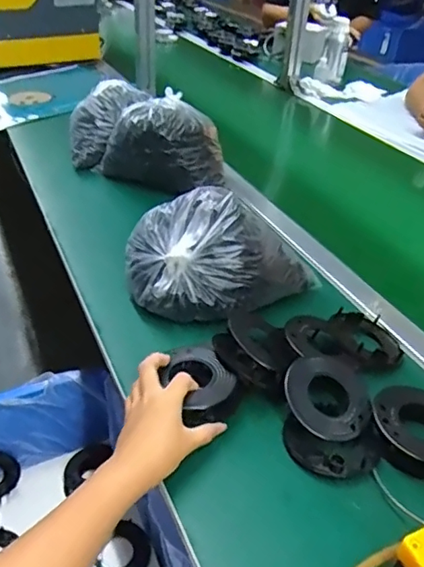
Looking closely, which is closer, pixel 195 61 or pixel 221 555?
pixel 221 555

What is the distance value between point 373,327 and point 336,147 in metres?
1.029

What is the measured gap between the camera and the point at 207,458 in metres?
0.531

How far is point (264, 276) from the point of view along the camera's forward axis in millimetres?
678

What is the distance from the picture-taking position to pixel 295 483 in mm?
534

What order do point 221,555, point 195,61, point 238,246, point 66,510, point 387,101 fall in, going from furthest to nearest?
point 195,61 → point 387,101 → point 238,246 → point 221,555 → point 66,510

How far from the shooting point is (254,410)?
22.75 inches

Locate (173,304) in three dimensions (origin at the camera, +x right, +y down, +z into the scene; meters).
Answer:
(-0.048, 0.026, 0.655)

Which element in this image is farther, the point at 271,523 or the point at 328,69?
the point at 328,69

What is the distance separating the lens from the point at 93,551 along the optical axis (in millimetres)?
414

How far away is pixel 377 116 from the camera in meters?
1.330

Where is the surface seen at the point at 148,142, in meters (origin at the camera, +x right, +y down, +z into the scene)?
(-0.110, -0.243, 0.900)

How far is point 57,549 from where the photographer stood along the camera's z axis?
1.287 ft

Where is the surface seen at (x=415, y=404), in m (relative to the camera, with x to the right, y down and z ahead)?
(0.213, 0.127, 0.562)

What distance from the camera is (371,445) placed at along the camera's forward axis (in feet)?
1.812

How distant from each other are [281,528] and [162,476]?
132 millimetres

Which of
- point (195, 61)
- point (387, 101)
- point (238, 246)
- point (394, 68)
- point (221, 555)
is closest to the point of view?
point (221, 555)

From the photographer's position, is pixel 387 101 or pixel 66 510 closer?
pixel 66 510

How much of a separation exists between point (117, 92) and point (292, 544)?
870 mm

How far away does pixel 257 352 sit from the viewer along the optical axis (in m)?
0.625

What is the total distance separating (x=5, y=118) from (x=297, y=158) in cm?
94.5

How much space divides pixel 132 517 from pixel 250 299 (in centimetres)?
42.0

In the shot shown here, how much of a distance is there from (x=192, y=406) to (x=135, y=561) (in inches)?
15.97
